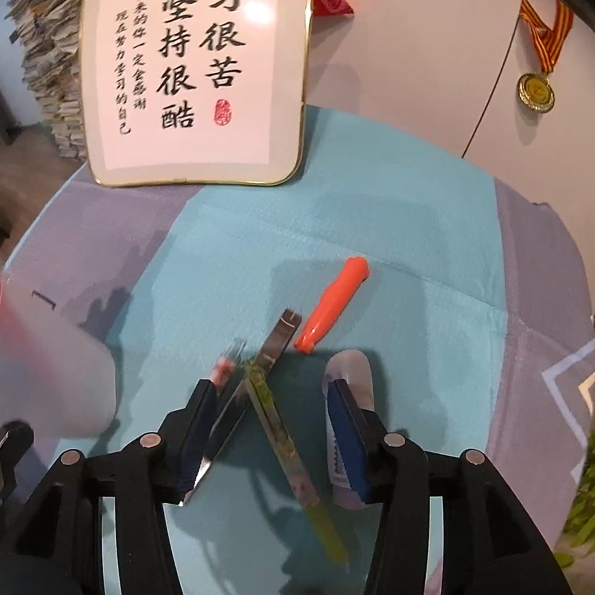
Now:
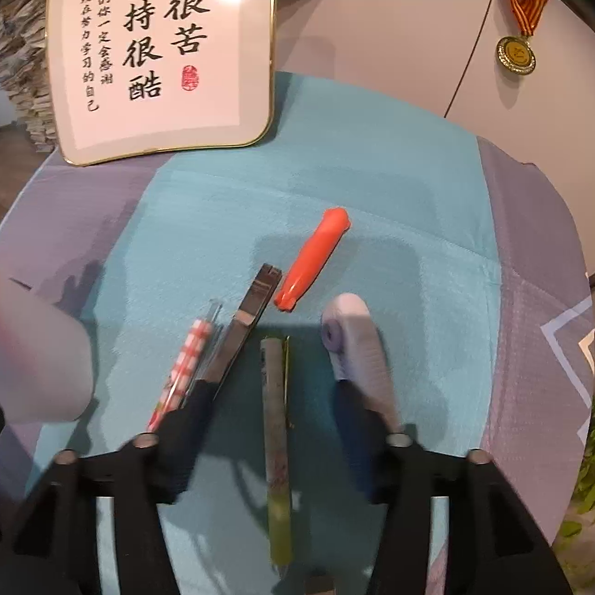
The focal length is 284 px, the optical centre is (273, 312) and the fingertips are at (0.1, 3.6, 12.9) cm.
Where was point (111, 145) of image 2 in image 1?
[141, 171]
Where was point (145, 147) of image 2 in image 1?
[175, 177]
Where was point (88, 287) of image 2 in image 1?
[115, 312]
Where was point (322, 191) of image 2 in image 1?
[344, 236]
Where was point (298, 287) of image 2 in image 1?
[317, 332]
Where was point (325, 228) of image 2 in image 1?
[345, 276]
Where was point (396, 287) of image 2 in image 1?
[406, 334]
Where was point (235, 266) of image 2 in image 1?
[259, 305]
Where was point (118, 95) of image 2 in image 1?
[151, 122]
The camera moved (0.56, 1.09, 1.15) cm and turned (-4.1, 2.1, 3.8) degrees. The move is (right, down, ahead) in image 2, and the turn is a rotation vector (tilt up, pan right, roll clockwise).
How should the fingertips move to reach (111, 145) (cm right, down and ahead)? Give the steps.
Same point in image 1: (141, 171)
Lens distortion: too large to triangulate
Depth by eye ≈ 17.2 cm
Right of the camera ≈ -13.0 cm
Down from the camera ≈ -13.4 cm
From the fingertips = (right, down, depth) − fingertips = (-13.0, -13.4, 17.2) − (0.1, 3.6, 12.9) = (-13.1, -17.0, 4.3) cm
Is that point where the fingertips would close? no
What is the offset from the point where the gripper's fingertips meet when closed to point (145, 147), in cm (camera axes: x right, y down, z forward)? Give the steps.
Same point in image 1: (175, 177)
Lens distortion: too large to triangulate
Depth by eye ≈ 17.5 cm
Right of the camera ≈ -9.8 cm
Down from the camera ≈ -12.7 cm
From the fingertips = (right, down, depth) − fingertips = (-9.8, -12.7, 17.5) − (0.1, 3.6, 12.9) = (-9.9, -16.3, 4.6) cm
Is that point where the fingertips would close? no
